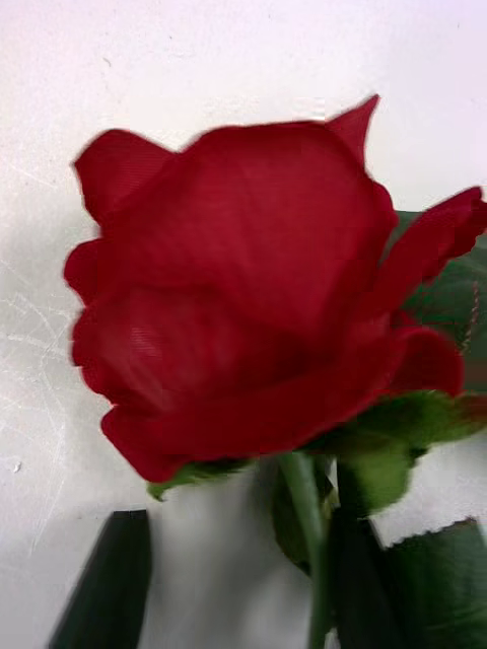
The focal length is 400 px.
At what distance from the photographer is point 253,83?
13.2cm

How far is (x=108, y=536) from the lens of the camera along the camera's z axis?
9.4cm

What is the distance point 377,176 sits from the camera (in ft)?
0.450

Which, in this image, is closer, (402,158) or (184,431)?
(184,431)

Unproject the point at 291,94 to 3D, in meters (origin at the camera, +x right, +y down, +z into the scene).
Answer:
(0.017, -0.078, 0.134)

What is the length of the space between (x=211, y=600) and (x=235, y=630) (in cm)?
1.1

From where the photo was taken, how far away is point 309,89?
13.6 cm

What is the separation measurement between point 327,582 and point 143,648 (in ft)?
0.163

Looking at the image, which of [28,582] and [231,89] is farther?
[231,89]

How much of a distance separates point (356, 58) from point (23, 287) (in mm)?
137

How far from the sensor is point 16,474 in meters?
0.102

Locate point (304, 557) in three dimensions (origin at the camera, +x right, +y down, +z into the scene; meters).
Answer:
(0.017, 0.061, 0.104)

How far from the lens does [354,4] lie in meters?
0.145

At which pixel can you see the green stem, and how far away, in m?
(309, 537), 0.098 m

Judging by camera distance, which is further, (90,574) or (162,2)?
(162,2)

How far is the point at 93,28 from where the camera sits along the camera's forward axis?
0.403 feet

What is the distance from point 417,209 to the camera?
13.9 centimetres

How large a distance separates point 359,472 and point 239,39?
140mm
